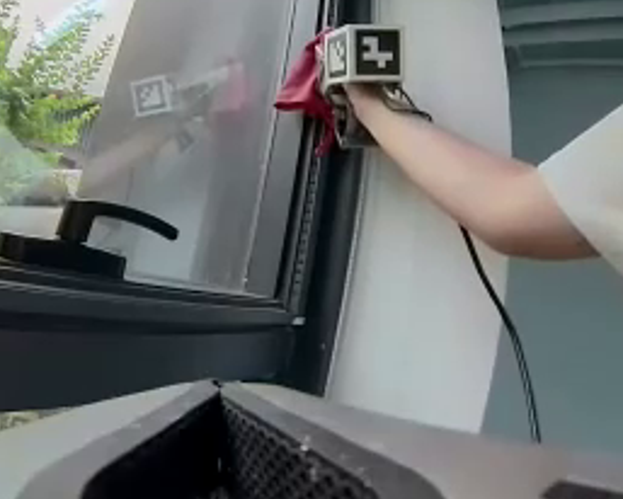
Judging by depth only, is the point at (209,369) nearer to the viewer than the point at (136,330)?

Nope

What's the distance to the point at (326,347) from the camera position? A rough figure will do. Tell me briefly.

Looks like 22 inches.

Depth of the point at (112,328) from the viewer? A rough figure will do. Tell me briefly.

Looks like 10 inches.

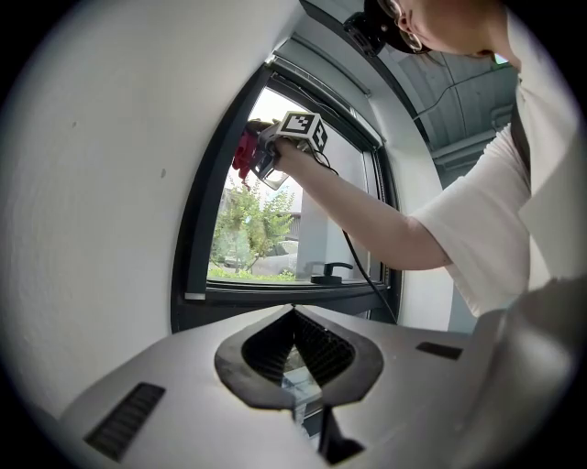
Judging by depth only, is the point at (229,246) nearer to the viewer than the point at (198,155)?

Nope

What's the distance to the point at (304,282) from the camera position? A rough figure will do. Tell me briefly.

Looks like 14 inches.

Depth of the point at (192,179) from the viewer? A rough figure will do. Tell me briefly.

Looks like 6 inches.

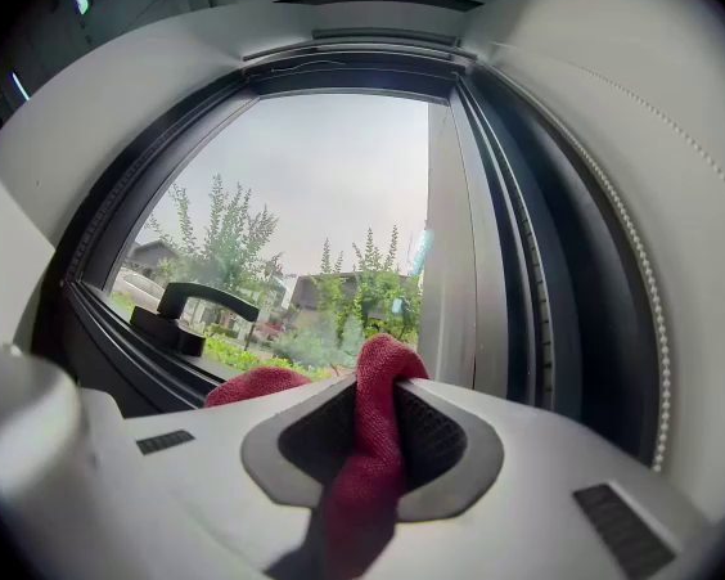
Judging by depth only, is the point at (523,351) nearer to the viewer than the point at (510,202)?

Yep

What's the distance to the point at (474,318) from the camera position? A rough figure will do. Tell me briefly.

Looks like 7 inches.

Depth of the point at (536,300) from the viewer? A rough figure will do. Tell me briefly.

Looks like 4 inches.

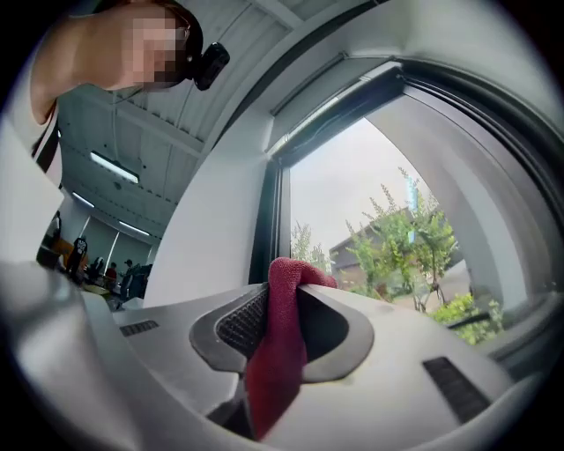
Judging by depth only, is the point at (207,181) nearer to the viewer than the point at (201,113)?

Yep

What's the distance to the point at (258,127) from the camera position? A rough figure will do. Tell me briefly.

Looks like 29 inches.

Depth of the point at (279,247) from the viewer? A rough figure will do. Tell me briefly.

Looks like 17 inches.

